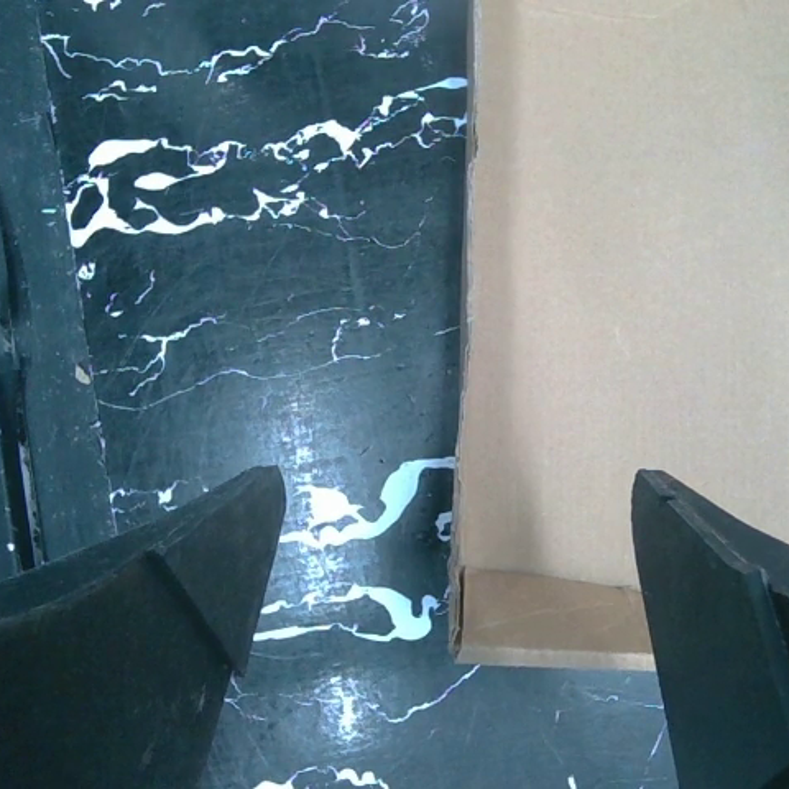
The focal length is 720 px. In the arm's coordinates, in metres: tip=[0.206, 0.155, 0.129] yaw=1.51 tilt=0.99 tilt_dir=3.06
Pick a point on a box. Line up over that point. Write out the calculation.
Box: pixel (776, 272)
Spot straight below the gripper: (455, 484)
Offset right in the picture ≈ 0.123 m
Offset up in the picture ≈ 0.080 m
Picture right, in the arm's axes = (cos(yaw), sin(yaw)) = (cos(1.51), sin(1.51)) = (0.061, 0.998)
Picture up, in the arm's axes = (-sin(yaw), cos(yaw)) = (-0.998, 0.061)
Move = offset right · picture right + offset up · picture up = 0.123 · (0.061, 0.998) + 0.080 · (-0.998, 0.061) = (-0.072, 0.128) m
Goal = tip + move = (0.206, 0.155) + (-0.072, 0.128) = (0.134, 0.283) m
Distance to move = √((-0.072)² + 0.128²) = 0.147 m
Lined up to begin with (within 0.02 m)? 0.147 ≥ 0.02, so no
